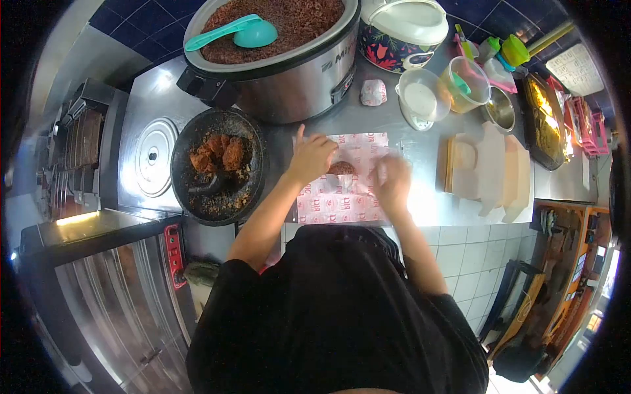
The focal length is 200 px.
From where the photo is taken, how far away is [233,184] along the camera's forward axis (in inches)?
21.40

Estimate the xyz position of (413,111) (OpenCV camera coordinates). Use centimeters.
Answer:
(28.0, -24.6, 50.3)

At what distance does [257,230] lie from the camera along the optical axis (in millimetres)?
379

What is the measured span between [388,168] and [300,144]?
0.207 m

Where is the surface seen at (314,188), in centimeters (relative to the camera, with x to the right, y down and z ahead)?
(-0.6, -2.0, 56.9)

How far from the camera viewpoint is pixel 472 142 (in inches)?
18.88

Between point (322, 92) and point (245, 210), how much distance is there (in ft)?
1.191

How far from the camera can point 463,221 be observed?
1.772 feet

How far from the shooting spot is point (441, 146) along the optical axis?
0.527 meters

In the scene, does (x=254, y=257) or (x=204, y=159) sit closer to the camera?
(x=254, y=257)

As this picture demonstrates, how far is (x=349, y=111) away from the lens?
56.0 cm

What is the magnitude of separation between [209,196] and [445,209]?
726 mm

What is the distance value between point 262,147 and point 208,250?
0.426 m

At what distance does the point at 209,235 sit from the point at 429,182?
29.38 inches

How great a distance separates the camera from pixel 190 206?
20.96 inches

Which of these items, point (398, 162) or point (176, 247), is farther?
point (176, 247)

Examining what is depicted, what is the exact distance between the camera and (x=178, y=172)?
1.707 feet

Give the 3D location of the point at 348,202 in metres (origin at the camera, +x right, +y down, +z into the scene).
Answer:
(0.089, 0.018, 0.560)

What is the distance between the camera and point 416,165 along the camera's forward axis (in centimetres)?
54.8

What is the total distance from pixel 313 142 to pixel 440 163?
389mm

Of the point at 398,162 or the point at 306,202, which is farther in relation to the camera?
the point at 306,202
